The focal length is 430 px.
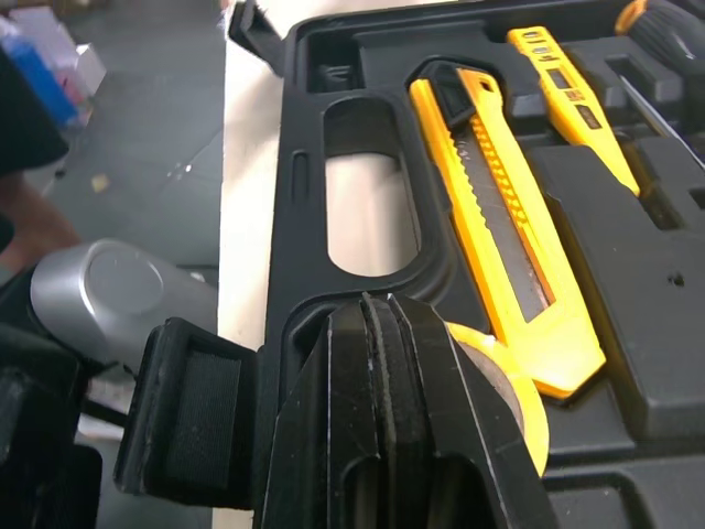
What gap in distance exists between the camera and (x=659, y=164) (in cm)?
13.2

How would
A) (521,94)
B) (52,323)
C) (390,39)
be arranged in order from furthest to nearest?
(52,323) → (390,39) → (521,94)

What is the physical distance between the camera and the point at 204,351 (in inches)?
3.75

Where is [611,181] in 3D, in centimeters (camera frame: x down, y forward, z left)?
(-2.7, 13.1, -7.9)

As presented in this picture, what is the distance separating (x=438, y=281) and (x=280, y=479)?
7.1 cm

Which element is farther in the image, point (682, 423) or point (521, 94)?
point (521, 94)

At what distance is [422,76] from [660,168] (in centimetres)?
9.1

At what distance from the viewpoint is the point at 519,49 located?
0.182 metres

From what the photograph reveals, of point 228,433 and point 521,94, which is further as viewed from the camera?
point 521,94

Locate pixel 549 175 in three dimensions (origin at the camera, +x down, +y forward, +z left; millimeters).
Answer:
(-29, 134, -62)

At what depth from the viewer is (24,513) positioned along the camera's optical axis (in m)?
0.212

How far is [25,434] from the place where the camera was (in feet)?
0.725

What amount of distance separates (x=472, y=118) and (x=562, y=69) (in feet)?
0.165

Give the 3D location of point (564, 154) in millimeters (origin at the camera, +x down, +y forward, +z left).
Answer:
(-37, 140, -69)

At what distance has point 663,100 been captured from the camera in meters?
0.155

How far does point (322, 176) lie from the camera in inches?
5.50

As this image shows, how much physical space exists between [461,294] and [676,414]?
0.171 feet

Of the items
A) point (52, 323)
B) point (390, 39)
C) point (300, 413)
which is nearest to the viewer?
point (300, 413)

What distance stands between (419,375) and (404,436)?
10mm

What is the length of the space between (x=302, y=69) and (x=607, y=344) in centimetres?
15.9

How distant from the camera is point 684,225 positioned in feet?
0.384

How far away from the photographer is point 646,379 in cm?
9.3

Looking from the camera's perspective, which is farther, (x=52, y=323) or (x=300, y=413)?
(x=52, y=323)
